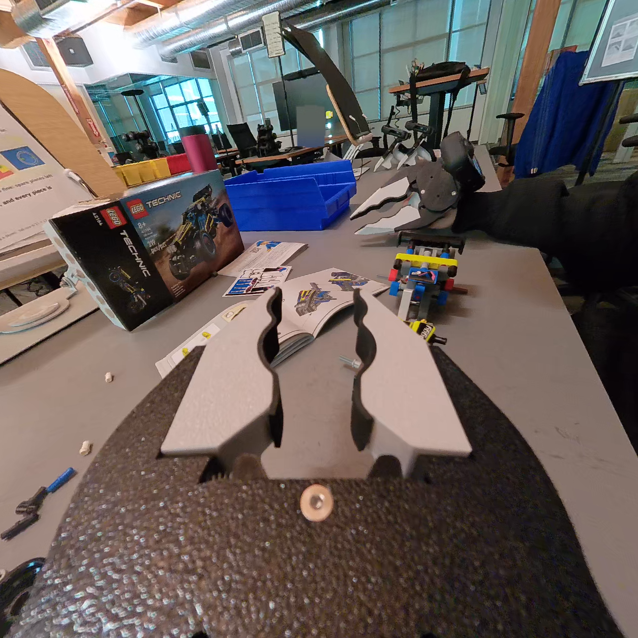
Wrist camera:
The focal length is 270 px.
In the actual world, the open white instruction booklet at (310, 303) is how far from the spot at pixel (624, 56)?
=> 190.5 centimetres
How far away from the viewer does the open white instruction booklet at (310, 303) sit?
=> 30.6 centimetres
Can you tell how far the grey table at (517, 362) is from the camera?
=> 21.7 centimetres
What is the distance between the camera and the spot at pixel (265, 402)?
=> 7.4 centimetres
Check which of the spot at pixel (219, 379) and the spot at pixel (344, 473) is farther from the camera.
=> the spot at pixel (344, 473)
